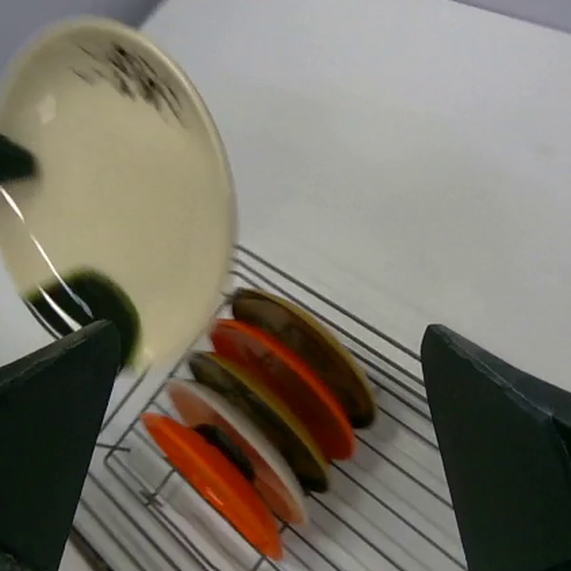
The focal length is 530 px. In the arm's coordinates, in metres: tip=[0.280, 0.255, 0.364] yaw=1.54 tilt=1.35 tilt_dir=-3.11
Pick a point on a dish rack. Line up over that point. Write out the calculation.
Dish rack: pixel (379, 536)
Where the gripper would land: (394, 467)
Error right in the picture ≈ -0.016 m
Error up in the picture ≈ -0.052 m
Picture right, in the arm's axes = (cos(yaw), sin(yaw)) = (cos(1.54), sin(1.54)) = (0.031, 1.000)
Picture up, in the arm's axes = (-sin(yaw), cos(yaw)) = (-1.000, 0.031)
Move = error right × picture right + error up × picture up = -0.016 × (0.031, 1.000) + (-0.052) × (-1.000, 0.031) = (0.052, -0.018) m
Goal = tip + move = (0.280, 0.255) + (0.052, -0.018) = (0.332, 0.237) m
Length of the move = √(0.052² + (-0.018)²) = 0.055 m
Lined up to begin with (within 0.02 m)? 0.055 ≥ 0.02, so no
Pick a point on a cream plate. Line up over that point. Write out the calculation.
Cream plate: pixel (118, 234)
Where the gripper would land: (394, 467)
Error right in the picture ≈ -0.089 m
Error up in the picture ≈ 0.073 m
Picture right, in the arm's axes = (cos(yaw), sin(yaw)) = (cos(1.54), sin(1.54)) = (0.031, 1.000)
Picture up, in the arm's axes = (-sin(yaw), cos(yaw)) = (-1.000, 0.031)
Move = error right × picture right + error up × picture up = -0.089 × (0.031, 1.000) + 0.073 × (-1.000, 0.031) = (-0.076, -0.087) m
Goal = tip + move = (0.280, 0.255) + (-0.076, -0.087) = (0.204, 0.168) m
Length of the move = √((-0.076)² + (-0.087)²) = 0.116 m
Lined up to begin with (within 0.02 m)? 0.116 ≥ 0.02, so no
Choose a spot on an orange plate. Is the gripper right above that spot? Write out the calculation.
Orange plate: pixel (238, 340)
Where the gripper would land: (394, 467)
Error right in the picture ≈ -0.090 m
Error up in the picture ≈ 0.074 m
Picture right, in the arm's axes = (cos(yaw), sin(yaw)) = (cos(1.54), sin(1.54)) = (0.031, 1.000)
Picture up, in the arm's axes = (-sin(yaw), cos(yaw)) = (-1.000, 0.031)
Move = error right × picture right + error up × picture up = -0.090 × (0.031, 1.000) + 0.074 × (-1.000, 0.031) = (-0.077, -0.088) m
Goal = tip + move = (0.280, 0.255) + (-0.077, -0.088) = (0.203, 0.167) m
Length of the move = √((-0.077)² + (-0.088)²) = 0.117 m
Lined up (within 0.02 m)? 0.117 ≥ 0.02, so no
